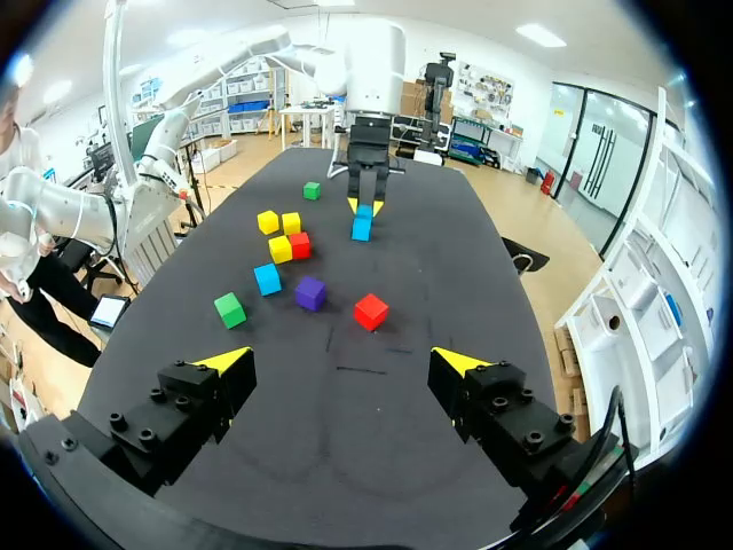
Input: Camera distance of the spot at (512, 198)? Round it. Reply in plain English.
Output: Around 2.6 m.
Input: Need depth of the spot at (490, 226) from the camera. Round it. Reply in plain English.
Output: 0.5 m or so.
Input: At what distance from the camera does the spot at (471, 76) appear? Round it. Reply in plain English.
Output: Estimated at 2.9 m.
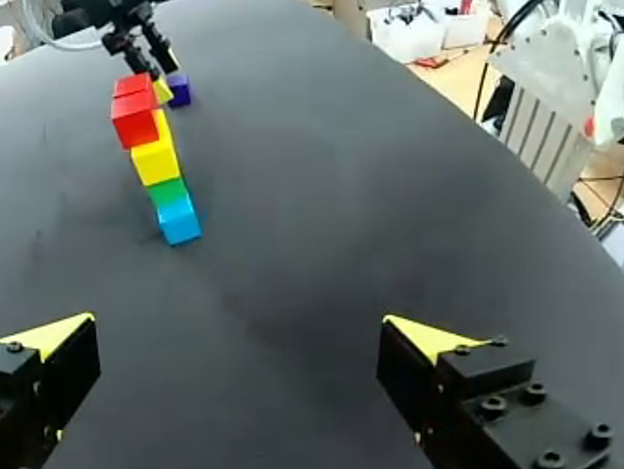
Input: Camera distance of the spot at (263, 204)? Round it. Reply in plain English.
Output: Around 0.4 m.
Input: Need depth of the spot at (210, 208) from the camera. Round it. Reply in plain English.
Output: 0.4 m or so.
Input: At what distance from the camera does the spot at (145, 247) appear? Round it. Reply in plain English.
Output: Estimated at 0.3 m.
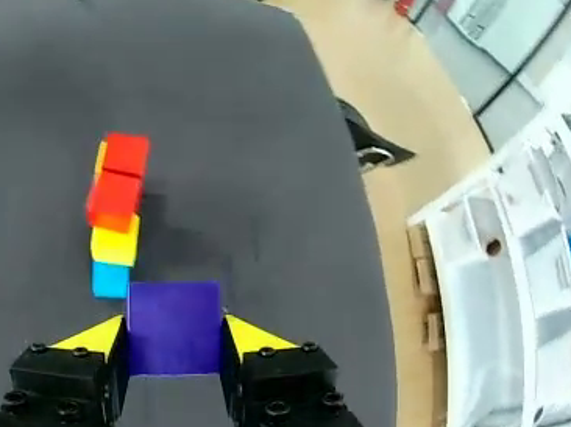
Input: Camera distance of the spot at (407, 370)? Round it. Reply in plain English.
Output: Around 1.3 m.
Input: Need depth of the spot at (195, 345) from the camera. Round it. Reply in plain English.
Output: 0.1 m or so.
Input: At what distance from the camera does the spot at (383, 125) appear? Round it. Reply in plain English.
Output: Estimated at 2.1 m.
